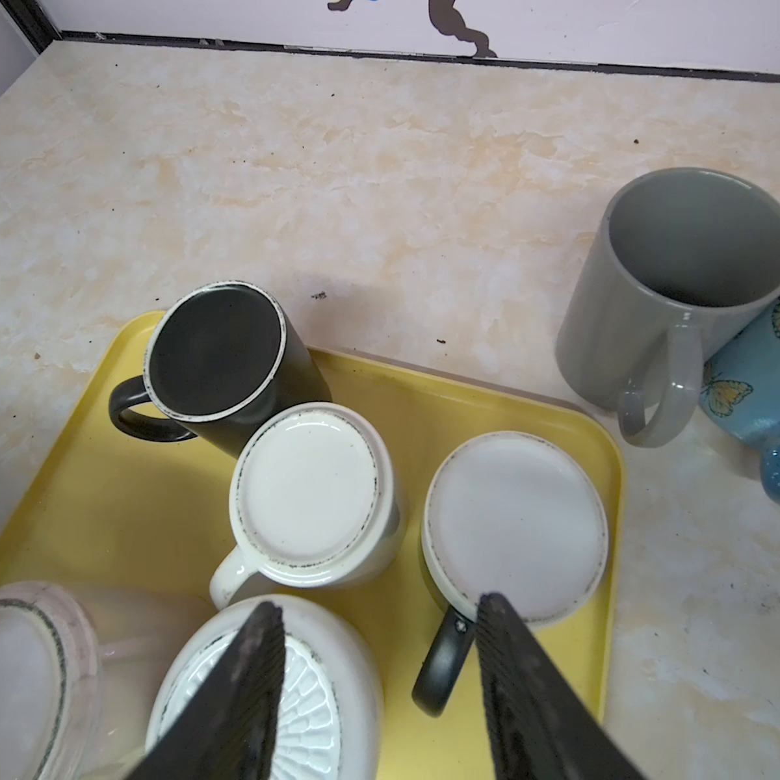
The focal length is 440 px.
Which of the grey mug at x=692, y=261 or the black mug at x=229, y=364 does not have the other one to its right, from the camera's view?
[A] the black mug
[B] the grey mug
B
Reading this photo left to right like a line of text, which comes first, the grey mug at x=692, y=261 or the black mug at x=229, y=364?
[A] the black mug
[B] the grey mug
A
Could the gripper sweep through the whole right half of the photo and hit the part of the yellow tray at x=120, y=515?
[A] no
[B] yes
A
